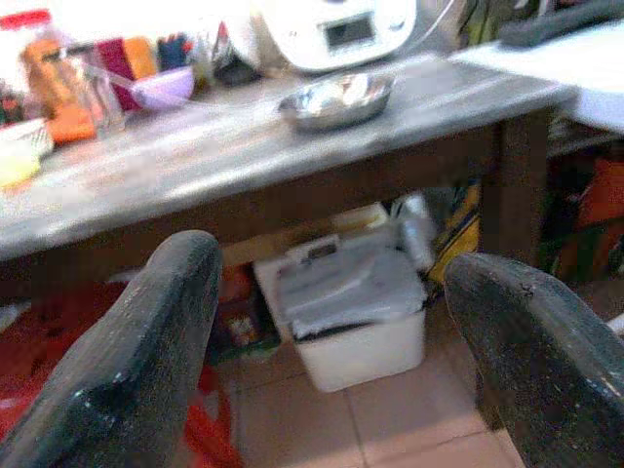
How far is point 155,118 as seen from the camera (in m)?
0.828

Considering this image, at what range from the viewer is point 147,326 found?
6.4 centimetres

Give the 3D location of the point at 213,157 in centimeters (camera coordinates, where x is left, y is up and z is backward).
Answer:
(13.1, 9.3, -50.7)

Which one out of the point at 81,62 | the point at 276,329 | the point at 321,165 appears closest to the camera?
the point at 321,165

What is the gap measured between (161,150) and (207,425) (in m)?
0.561

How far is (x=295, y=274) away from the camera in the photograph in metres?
1.013

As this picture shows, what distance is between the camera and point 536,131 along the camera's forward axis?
0.479 meters

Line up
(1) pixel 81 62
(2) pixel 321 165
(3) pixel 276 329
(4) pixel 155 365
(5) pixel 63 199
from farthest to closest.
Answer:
1. (3) pixel 276 329
2. (1) pixel 81 62
3. (5) pixel 63 199
4. (2) pixel 321 165
5. (4) pixel 155 365

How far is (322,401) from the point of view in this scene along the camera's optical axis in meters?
1.018

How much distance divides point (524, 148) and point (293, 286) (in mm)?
625

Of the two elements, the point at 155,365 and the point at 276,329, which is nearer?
the point at 155,365

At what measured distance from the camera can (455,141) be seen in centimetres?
47.2

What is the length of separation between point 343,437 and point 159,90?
2.881 ft

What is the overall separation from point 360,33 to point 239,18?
0.328m

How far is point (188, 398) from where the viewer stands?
0.260 ft

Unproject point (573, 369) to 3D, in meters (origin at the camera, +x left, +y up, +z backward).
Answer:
(-0.040, -0.022, -0.061)

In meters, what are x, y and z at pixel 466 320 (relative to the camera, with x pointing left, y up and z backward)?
(-0.036, -0.022, -0.096)

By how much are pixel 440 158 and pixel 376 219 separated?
63.6 cm

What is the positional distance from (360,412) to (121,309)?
3.315ft

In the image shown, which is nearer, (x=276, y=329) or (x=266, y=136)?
(x=266, y=136)

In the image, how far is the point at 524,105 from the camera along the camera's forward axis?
1.448 feet

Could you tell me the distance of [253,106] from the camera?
0.708 metres

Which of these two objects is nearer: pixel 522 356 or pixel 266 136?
pixel 522 356
